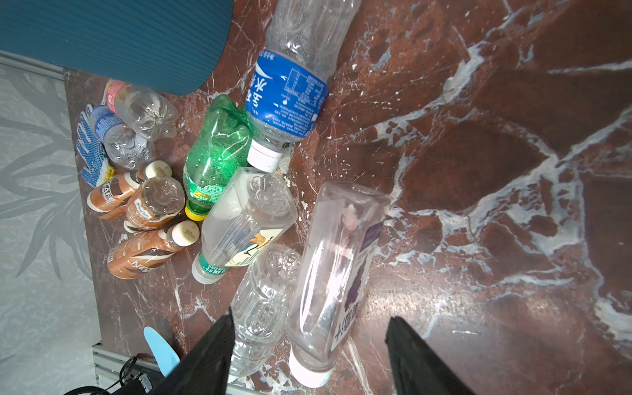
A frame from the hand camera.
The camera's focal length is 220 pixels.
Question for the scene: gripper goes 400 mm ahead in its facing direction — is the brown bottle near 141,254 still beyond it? No.
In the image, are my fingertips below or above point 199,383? Above.
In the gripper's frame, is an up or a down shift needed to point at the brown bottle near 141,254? down
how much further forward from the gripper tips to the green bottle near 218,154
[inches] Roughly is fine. 6
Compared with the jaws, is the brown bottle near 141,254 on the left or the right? left
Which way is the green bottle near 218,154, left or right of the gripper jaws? left
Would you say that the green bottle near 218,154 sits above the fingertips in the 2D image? Yes.
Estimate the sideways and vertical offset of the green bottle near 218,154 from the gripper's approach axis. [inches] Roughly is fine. left 3, up 1
